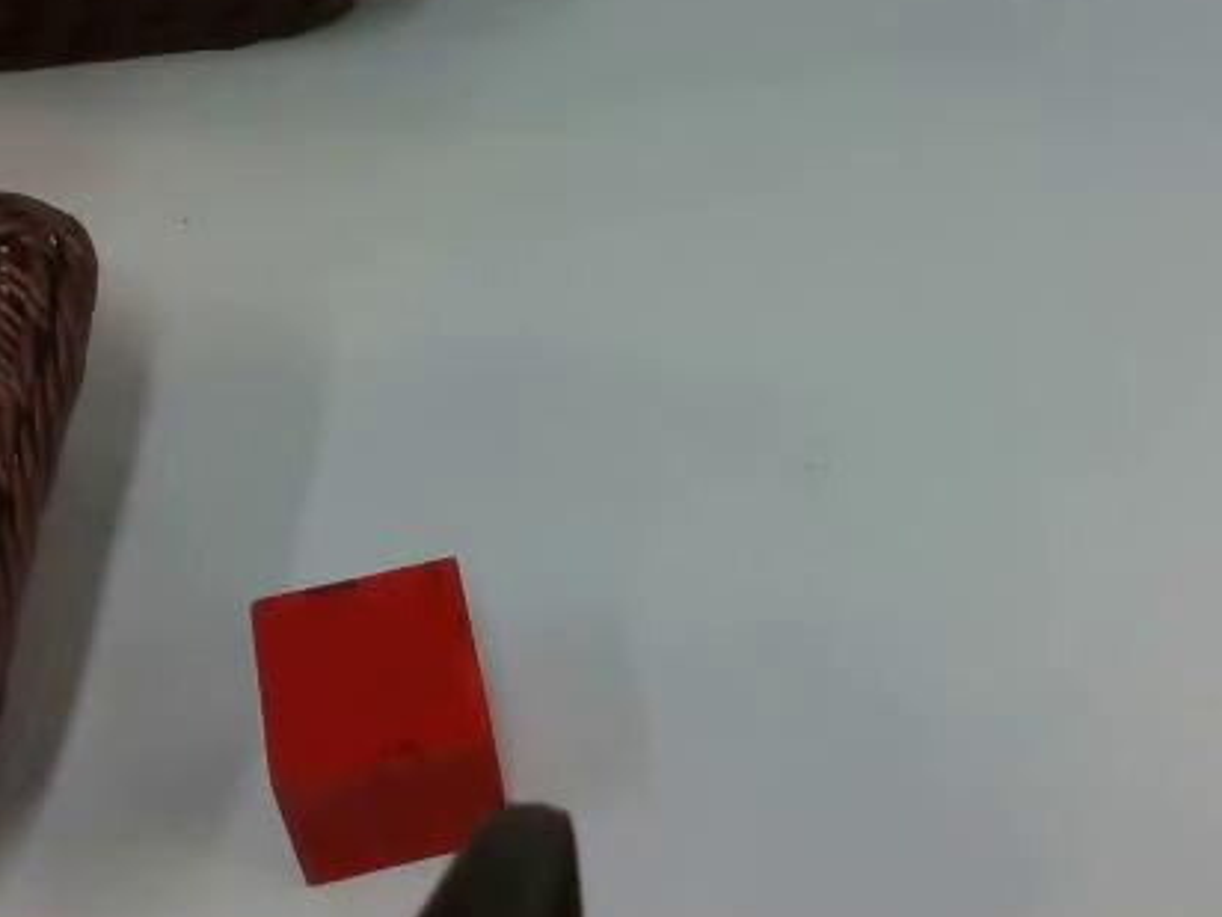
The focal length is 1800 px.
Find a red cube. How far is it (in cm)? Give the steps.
Pixel: (381, 746)
Opposite edges: (345, 584), (405, 862)
Size in pixels = sqrt((405 - 345)**2 + (862 - 584)**2) = 284 px
Real size ~ 6.6 cm
Distance from the camera = focal length * real size / size in pixels = 1800 * 6.6 / 284 = 41.8 cm
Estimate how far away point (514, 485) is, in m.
0.49
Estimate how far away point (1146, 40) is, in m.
0.61
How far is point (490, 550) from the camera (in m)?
0.48
